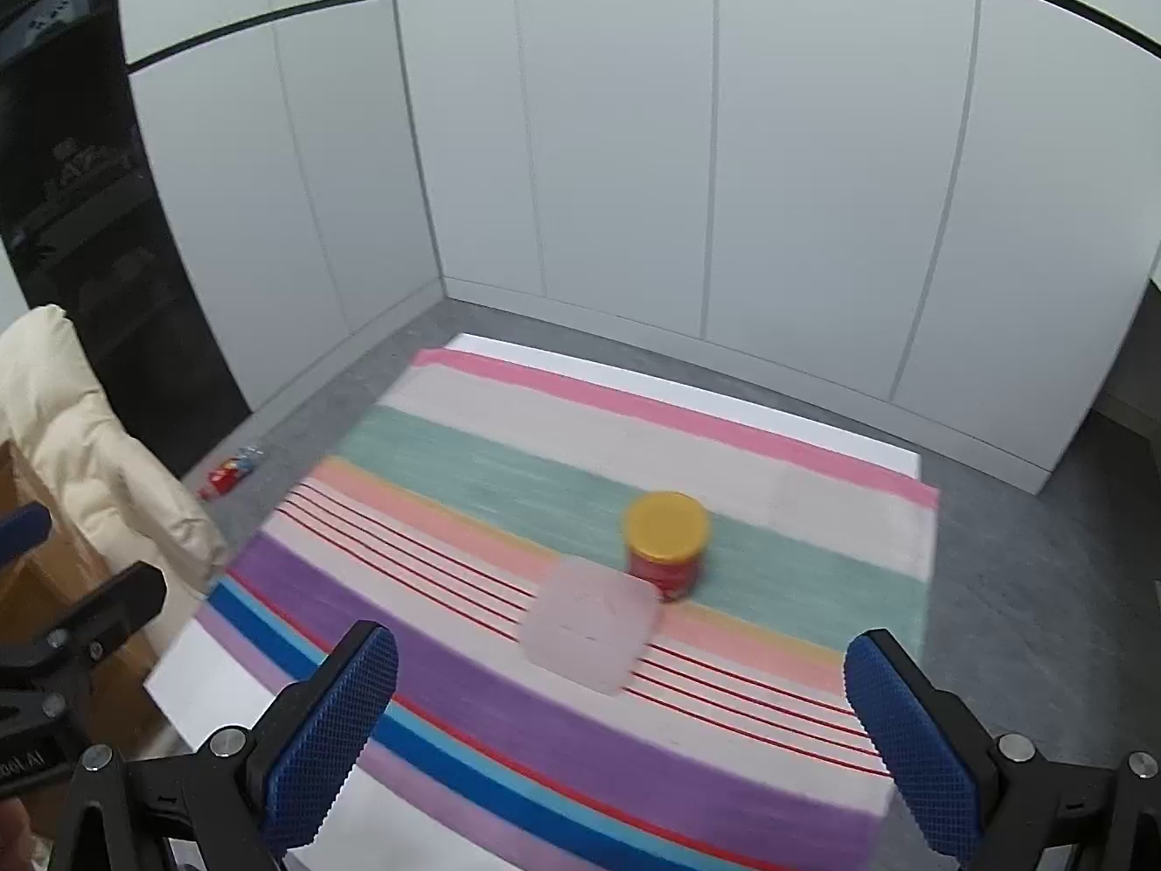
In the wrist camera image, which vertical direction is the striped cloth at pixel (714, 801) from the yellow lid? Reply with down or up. down
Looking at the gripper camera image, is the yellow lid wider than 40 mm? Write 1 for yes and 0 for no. 1
